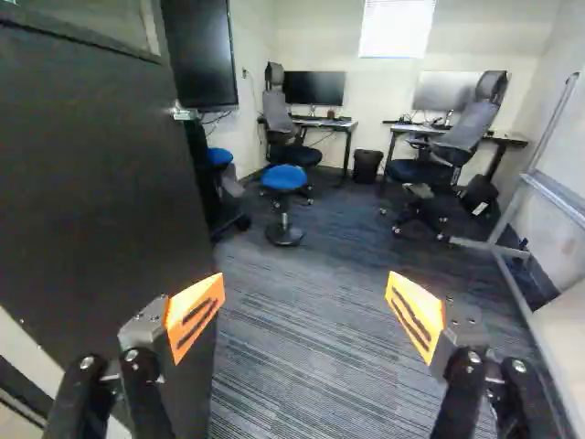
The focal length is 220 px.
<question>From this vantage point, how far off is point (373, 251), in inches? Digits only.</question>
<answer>66.9</answer>
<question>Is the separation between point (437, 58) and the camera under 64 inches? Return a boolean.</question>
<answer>false</answer>
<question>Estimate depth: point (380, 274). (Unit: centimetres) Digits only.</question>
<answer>149.4</answer>
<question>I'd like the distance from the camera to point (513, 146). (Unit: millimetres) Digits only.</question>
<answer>2180</answer>
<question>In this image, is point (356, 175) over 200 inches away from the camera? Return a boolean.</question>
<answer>false</answer>
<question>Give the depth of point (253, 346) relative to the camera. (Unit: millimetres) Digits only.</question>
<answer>1057</answer>
